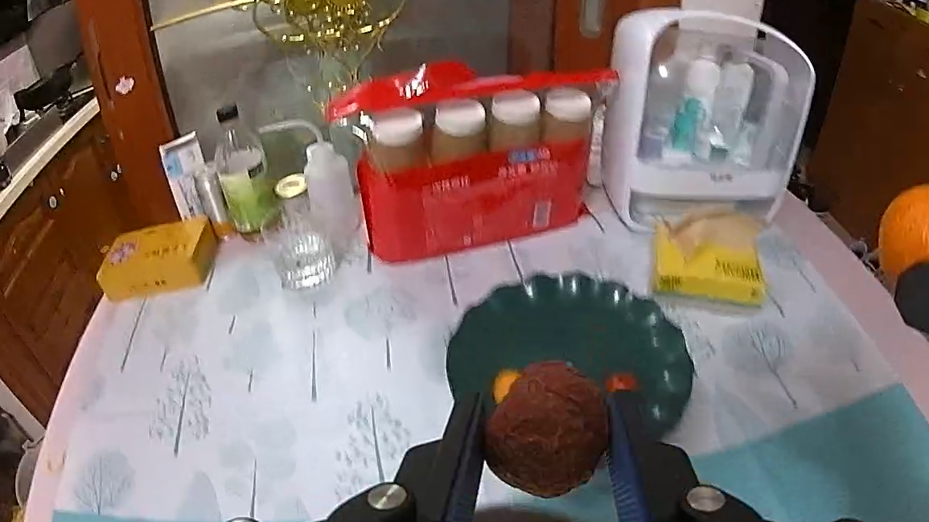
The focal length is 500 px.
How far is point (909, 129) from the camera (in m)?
1.552
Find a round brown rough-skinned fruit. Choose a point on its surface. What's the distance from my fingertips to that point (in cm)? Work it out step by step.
Where the fingertips would meet: at (537, 409), depth ≈ 13.1 cm
Round brown rough-skinned fruit: at (545, 429), depth ≈ 10.4 cm
Forward = object depth − fingertip depth = 10.4 − 13.1 = -2.7 cm
Right of the fingertips ≈ 0.2 cm
Down from the fingertips ≈ -0.2 cm
Total distance = √(forward² + right² + down²) = √((-2.7)² + 0.2² + (-0.2)²) = 2.7 cm
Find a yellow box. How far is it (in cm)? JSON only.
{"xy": [157, 259], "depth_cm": 52.5}
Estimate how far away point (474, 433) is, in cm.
10.6
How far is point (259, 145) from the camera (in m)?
0.581
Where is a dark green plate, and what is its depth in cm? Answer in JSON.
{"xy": [569, 327], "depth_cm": 53.1}
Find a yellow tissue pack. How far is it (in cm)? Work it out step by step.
Pixel: (708, 267)
Edges: (708, 301), (711, 210)
Size in pixels = √((711 − 708)² + (301 − 210)²) = 91 px
Physical size ≈ 10.5 cm
Distance = focal length × physical size ÷ size in pixels = 500 × 10.5 ÷ 91 = 57.7 cm
